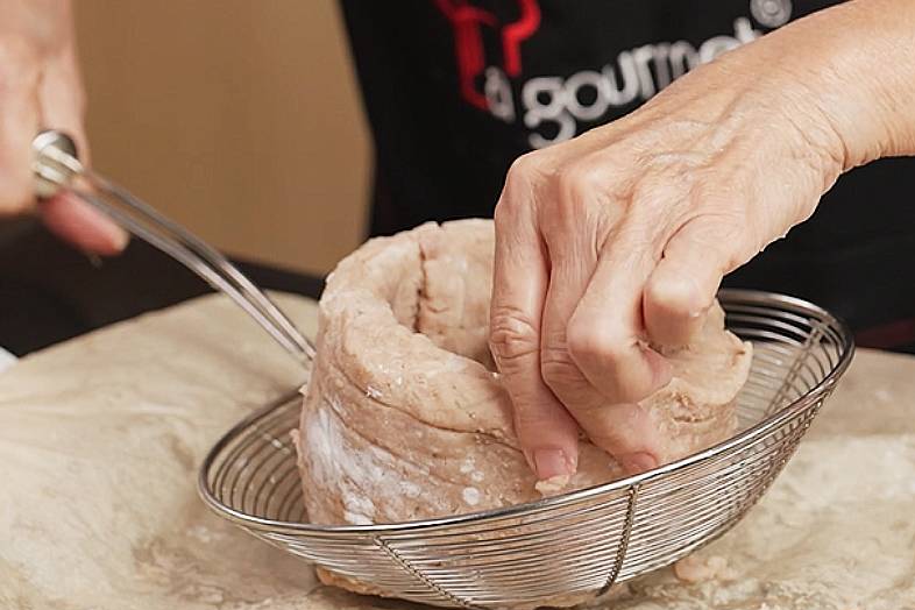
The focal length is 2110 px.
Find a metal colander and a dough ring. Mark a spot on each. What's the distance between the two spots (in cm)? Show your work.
Metal colander: pixel (523, 532), depth ≈ 60.2 cm
Dough ring: pixel (448, 388), depth ≈ 61.3 cm
Gap across the image ≈ 4.7 cm
Depth gap = 61.3 − 60.2 = 1.1 cm
Total distance = √(gap across the image² + depth gap²) = √(4.7² + 1.1²) = 4.8 cm
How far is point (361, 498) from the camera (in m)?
0.636
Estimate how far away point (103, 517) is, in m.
0.718
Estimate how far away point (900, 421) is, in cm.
76.4
